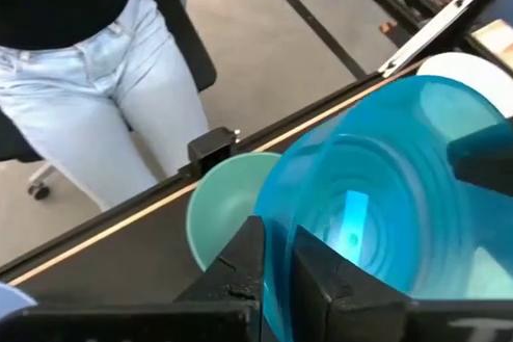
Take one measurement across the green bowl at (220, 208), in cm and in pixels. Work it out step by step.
Physical span ~ 12.3 cm
Opposite edges: (187, 243), (262, 153)
Apparent span = sqrt((262 - 187)**2 + (243 - 153)**2) = 117 px
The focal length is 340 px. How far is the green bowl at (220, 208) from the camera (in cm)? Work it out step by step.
Depth = focal length * physical span / apparent span = 340 * 12.3 / 117 = 35.7 cm
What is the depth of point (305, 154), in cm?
10.6
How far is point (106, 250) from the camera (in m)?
0.376
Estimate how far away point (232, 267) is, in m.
0.072
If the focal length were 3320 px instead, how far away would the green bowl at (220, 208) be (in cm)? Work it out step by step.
Depth = focal length * physical span / apparent span = 3320 * 12.3 / 117 = 349.0 cm
